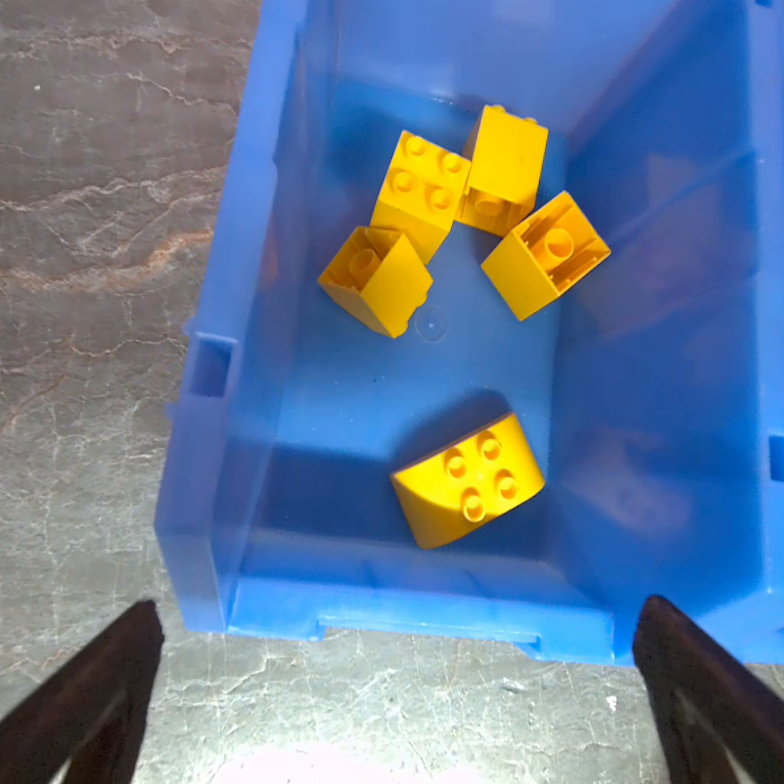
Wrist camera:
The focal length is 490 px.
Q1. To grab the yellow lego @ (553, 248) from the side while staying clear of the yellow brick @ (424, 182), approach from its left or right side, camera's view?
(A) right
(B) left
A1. A

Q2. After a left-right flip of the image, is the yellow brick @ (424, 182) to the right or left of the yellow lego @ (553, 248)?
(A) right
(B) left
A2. A

